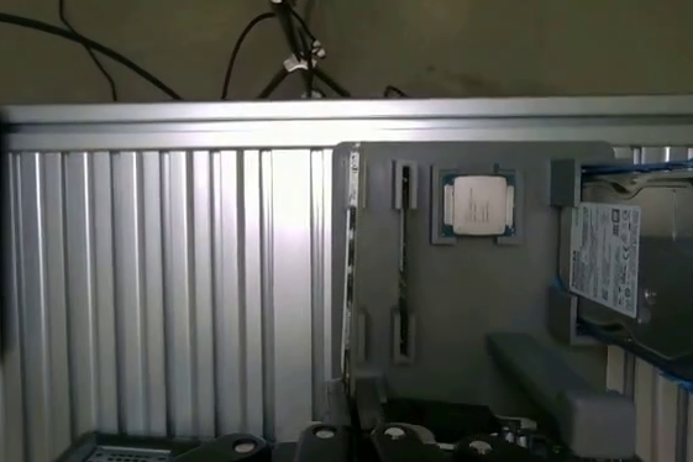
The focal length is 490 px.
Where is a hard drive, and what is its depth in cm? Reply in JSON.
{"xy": [620, 262], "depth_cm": 27.2}
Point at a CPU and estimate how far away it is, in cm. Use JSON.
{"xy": [478, 205], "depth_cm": 34.3}
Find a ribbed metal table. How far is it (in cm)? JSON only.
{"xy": [164, 281], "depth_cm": 39.1}
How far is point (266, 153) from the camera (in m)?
0.38
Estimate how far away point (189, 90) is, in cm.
122.8
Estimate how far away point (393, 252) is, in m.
0.36
